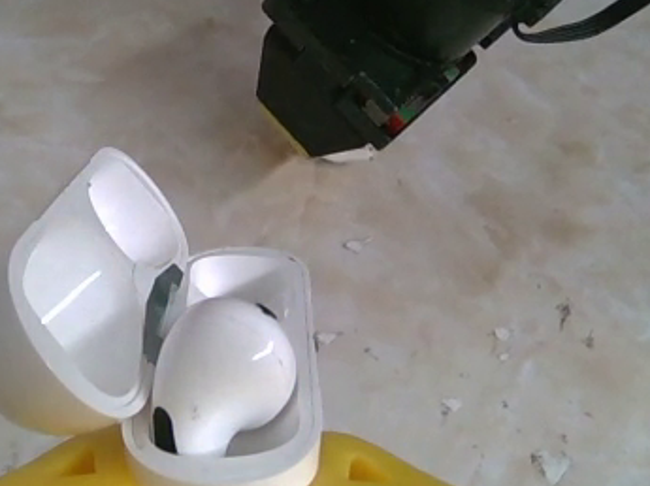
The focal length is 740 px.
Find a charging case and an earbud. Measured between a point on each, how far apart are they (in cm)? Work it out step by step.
Charging case: pixel (34, 300), depth ≈ 7.7 cm
Earbud: pixel (227, 360), depth ≈ 7.6 cm
Offset across the image ≈ 2.1 cm
Depth offset = 7.7 − 7.6 = 0.1 cm
Total distance = √(offset across the image² + depth offset²) = √(2.1² + 0.1²) = 2.1 cm
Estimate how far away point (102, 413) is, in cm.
7.2
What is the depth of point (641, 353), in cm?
32.9
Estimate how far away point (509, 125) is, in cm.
41.6
